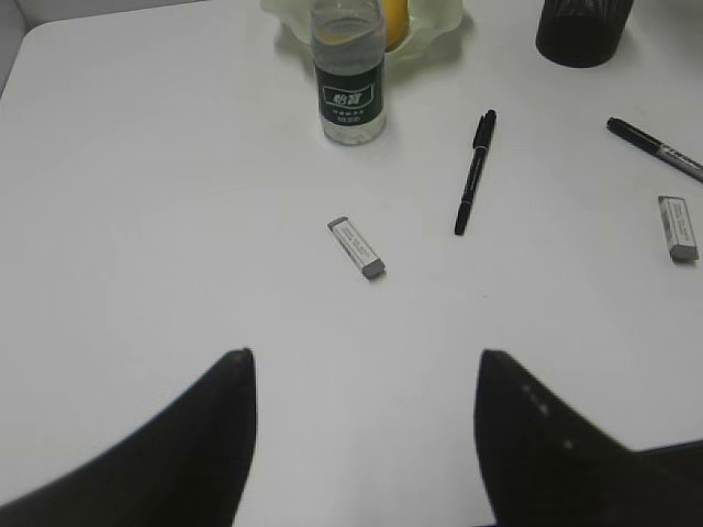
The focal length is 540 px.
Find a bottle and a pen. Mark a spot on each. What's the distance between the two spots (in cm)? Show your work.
Bottle: at (347, 26), depth ≈ 40.5 cm
Pen: at (484, 132), depth ≈ 47.3 cm
Offset across the image ≈ 13.6 cm
Depth offset = 47.3 − 40.5 = 6.8 cm
Total distance = √(offset across the image² + depth offset²) = √(13.6² + 6.8²) = 15.2 cm
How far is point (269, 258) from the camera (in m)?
0.42
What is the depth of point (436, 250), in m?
0.41
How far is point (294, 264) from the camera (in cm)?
41.3
